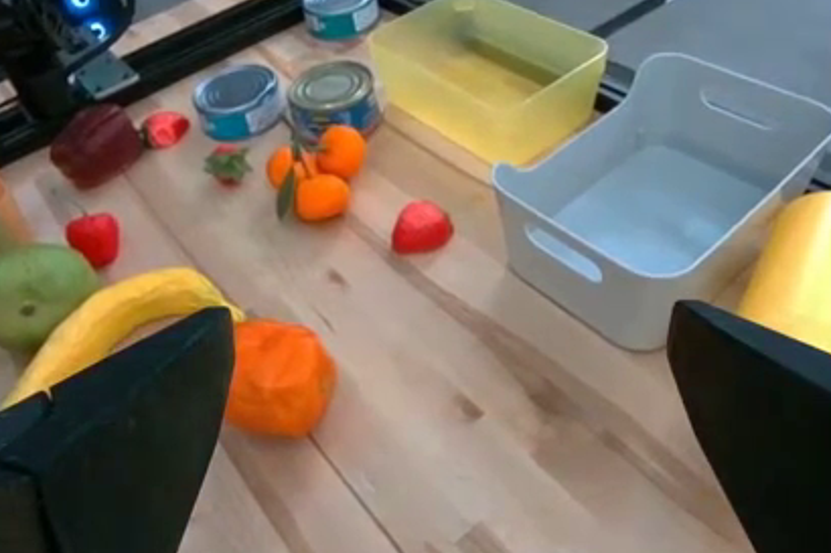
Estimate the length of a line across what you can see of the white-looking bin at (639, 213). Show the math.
Physical size ≈ 20.9 cm
Edges: (544, 292), (755, 82)
Size in the image = √((755 − 544)² + (292 − 82)²) = 298 px
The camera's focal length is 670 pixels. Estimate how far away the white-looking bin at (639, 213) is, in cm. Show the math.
Distance from the camera = focal length × physical size / size in the image = 670 × 20.9 / 298 = 47.0 cm
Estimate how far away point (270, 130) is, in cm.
63.1
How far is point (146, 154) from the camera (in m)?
0.634
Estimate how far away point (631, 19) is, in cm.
236.8
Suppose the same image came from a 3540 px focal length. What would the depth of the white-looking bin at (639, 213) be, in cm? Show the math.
Distance from the camera = focal length × physical size / size in the image = 3540 × 20.9 / 298 = 248.3 cm
